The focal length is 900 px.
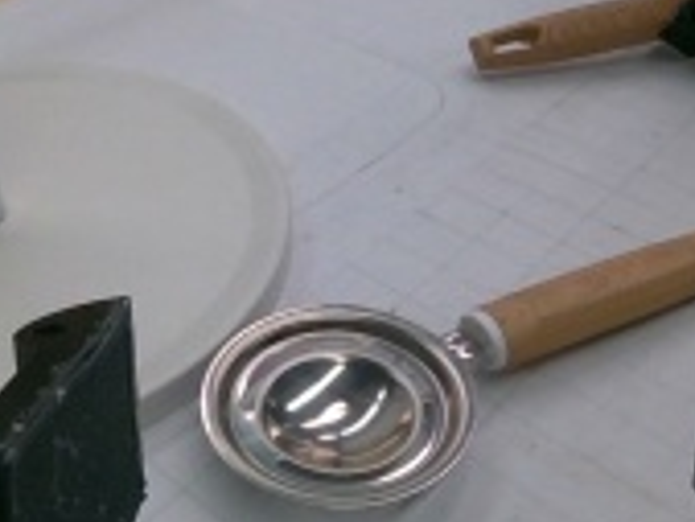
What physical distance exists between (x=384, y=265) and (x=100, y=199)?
0.330ft

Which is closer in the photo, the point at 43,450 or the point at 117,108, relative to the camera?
the point at 43,450

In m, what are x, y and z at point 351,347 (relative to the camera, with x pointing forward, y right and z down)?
(0.256, 0.001, 0.025)

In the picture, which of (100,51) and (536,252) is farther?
(100,51)

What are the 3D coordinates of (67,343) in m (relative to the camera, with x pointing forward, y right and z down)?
(0.091, -0.029, 0.009)

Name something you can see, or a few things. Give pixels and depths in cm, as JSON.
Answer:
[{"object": "spoon", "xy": [343, 404], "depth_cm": 23.9}]

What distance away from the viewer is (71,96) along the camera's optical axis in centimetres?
36.0

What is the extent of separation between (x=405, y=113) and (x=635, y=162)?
9.4 centimetres

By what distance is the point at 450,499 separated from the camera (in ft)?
0.759

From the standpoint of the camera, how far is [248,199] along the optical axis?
12.28 inches

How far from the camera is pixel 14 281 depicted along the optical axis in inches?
10.84

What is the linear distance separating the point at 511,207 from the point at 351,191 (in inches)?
2.32

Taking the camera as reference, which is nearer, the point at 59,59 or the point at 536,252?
the point at 536,252

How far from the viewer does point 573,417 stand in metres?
0.253

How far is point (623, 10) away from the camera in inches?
15.62

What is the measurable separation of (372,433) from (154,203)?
123mm

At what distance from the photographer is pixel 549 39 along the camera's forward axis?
390mm

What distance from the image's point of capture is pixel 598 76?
1.325ft
